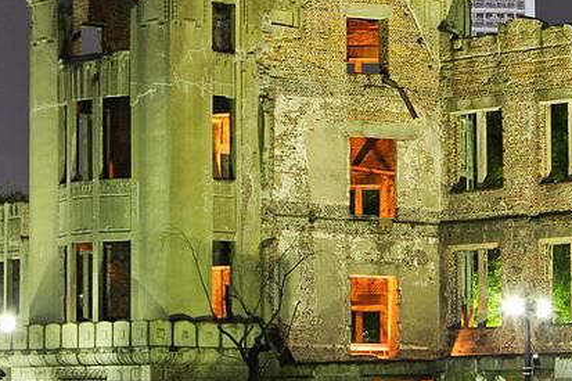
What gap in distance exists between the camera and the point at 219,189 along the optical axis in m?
66.2

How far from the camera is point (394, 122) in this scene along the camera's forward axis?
6895 cm

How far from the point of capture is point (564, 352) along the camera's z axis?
6360 cm

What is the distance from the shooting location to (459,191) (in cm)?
6959

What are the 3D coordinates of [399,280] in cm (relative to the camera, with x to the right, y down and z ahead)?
(349, 277, 6915)

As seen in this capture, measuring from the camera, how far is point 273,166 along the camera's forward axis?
6700cm

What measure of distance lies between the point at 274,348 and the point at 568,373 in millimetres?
8846

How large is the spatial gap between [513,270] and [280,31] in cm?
1002

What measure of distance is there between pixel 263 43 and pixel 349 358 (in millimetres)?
9733

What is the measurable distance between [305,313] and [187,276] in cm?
409

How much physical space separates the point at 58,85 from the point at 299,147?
7.62 metres

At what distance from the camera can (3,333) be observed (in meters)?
67.4

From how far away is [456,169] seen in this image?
2759 inches

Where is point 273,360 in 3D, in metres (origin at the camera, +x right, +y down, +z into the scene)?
(-0.36, 4.96, 65.59)

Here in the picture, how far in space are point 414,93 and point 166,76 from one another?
8.67 meters

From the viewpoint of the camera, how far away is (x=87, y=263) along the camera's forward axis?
66.5 m

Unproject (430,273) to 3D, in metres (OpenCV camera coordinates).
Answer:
(4.46, 2.58, 69.70)

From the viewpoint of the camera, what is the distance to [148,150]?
65341 millimetres
